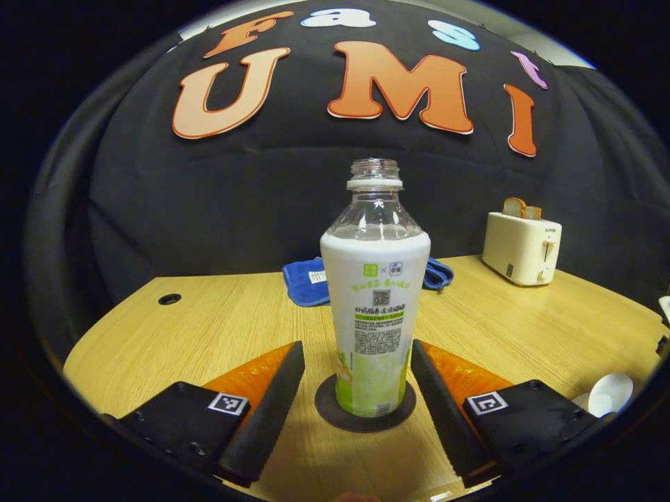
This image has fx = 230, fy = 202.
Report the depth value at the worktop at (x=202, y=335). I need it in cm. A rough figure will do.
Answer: 26cm
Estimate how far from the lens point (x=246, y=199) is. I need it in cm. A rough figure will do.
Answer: 42cm
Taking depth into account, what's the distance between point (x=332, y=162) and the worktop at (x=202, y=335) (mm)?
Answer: 415mm
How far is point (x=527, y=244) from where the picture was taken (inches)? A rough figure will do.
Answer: 13in
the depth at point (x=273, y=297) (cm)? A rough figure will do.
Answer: 39cm
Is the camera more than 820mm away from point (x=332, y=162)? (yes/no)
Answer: no
